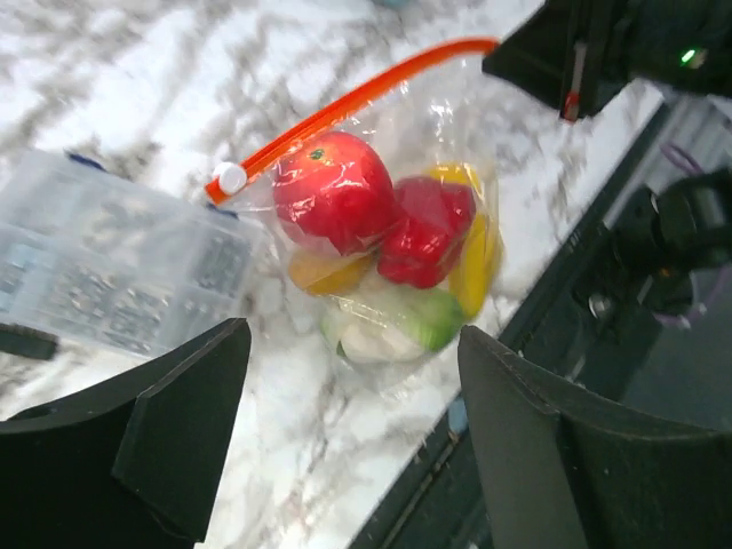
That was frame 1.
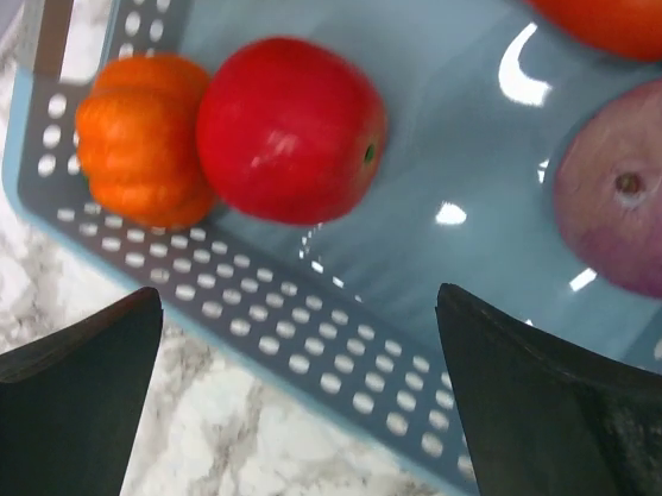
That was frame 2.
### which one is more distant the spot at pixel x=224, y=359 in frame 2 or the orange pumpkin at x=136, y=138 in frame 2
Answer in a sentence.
Comparing how far the spot at pixel x=224, y=359 in frame 2 and the orange pumpkin at x=136, y=138 in frame 2 are from the camera, the farther is the spot at pixel x=224, y=359 in frame 2.

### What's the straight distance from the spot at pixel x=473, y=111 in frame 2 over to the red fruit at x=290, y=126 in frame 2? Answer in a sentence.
The distance from the spot at pixel x=473, y=111 in frame 2 to the red fruit at x=290, y=126 in frame 2 is 3.6 in.

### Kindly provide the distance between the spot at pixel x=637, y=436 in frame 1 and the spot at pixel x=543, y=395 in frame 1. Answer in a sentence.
The direct distance between the spot at pixel x=637, y=436 in frame 1 and the spot at pixel x=543, y=395 in frame 1 works out to 1.0 in.

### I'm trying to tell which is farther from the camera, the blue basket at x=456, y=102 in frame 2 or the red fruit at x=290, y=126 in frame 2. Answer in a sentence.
Between the red fruit at x=290, y=126 in frame 2 and the blue basket at x=456, y=102 in frame 2, the one that lies farther from the camera is the blue basket.

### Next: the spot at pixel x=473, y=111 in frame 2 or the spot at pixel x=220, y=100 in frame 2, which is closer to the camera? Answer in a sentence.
Looking at the spot at pixel x=473, y=111 in frame 2 and the spot at pixel x=220, y=100 in frame 2, what sits nearer the lens is the spot at pixel x=220, y=100 in frame 2.

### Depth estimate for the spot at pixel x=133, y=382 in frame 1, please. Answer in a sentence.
The distance between the lens and the spot at pixel x=133, y=382 in frame 1 is 3.6 in.

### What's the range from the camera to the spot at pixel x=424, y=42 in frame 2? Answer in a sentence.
The z-distance from the camera to the spot at pixel x=424, y=42 in frame 2 is 8.3 in.

